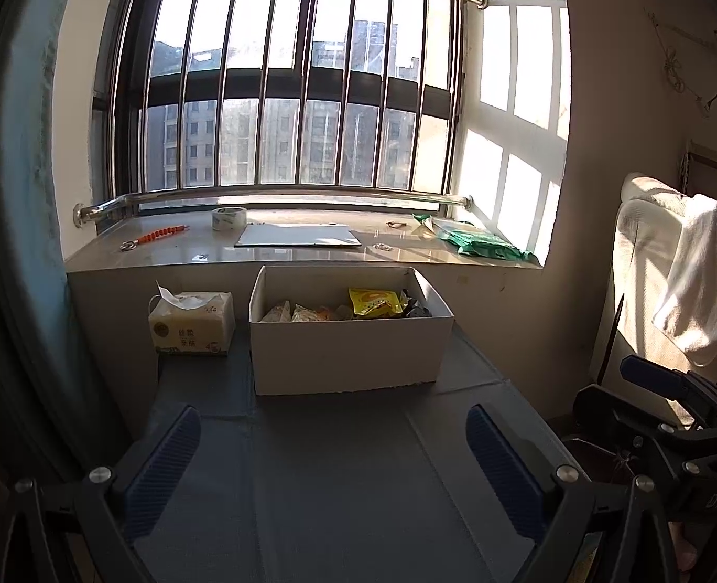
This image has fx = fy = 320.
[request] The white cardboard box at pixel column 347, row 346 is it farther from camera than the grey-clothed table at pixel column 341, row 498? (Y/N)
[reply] Y
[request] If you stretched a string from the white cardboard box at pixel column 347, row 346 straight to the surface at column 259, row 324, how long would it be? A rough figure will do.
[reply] 118 mm
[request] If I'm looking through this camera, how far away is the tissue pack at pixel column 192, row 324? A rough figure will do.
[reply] 459 mm
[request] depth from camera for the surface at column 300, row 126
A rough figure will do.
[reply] 893 mm
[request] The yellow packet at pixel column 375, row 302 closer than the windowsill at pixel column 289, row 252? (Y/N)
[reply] Y
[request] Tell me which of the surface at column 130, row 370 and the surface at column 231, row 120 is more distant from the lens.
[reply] the surface at column 231, row 120
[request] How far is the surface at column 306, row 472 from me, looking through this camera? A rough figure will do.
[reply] 318 mm
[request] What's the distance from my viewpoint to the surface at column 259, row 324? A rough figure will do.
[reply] 377 mm
